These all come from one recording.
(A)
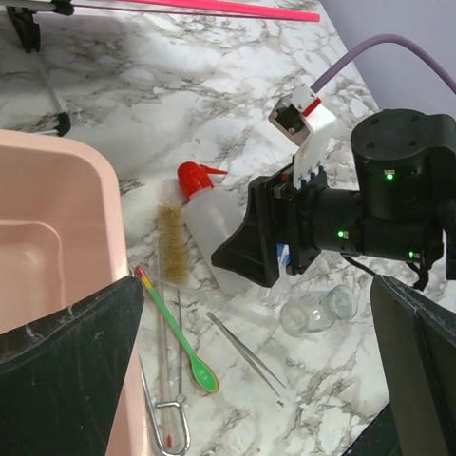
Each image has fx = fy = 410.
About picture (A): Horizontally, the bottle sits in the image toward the right.
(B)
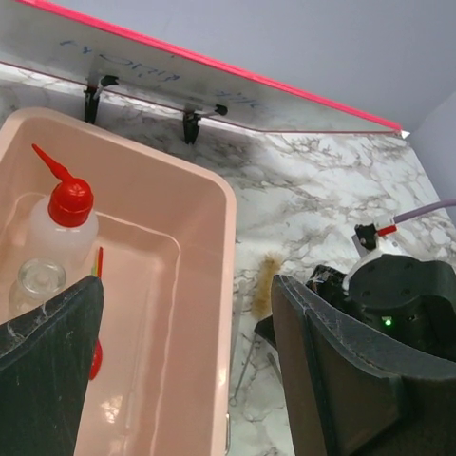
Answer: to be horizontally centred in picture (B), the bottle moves right.
